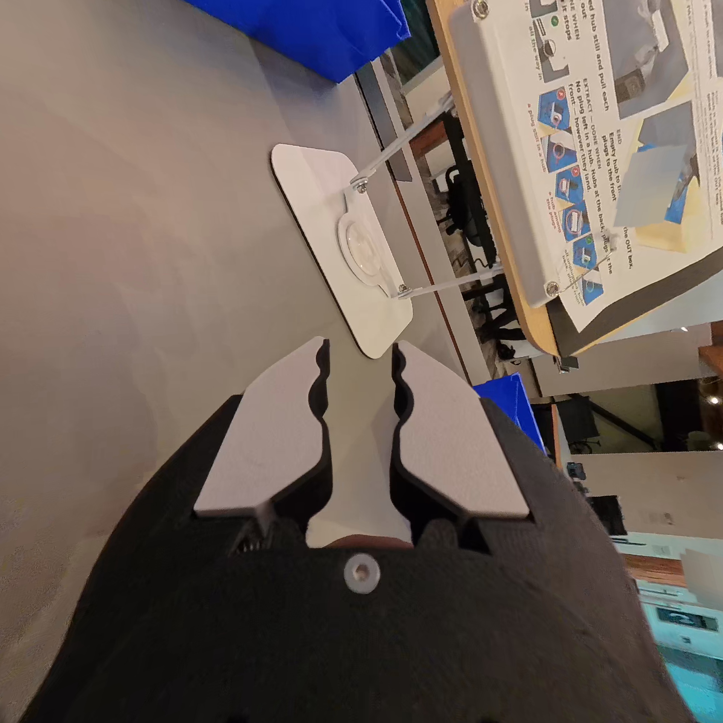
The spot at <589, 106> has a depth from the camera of 24.2 centimeters.
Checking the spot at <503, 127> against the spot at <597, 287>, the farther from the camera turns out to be the spot at <597, 287>.
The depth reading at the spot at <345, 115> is 40.7 centimeters.
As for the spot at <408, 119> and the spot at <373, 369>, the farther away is the spot at <408, 119>.
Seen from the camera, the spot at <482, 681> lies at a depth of 4.0 centimeters.
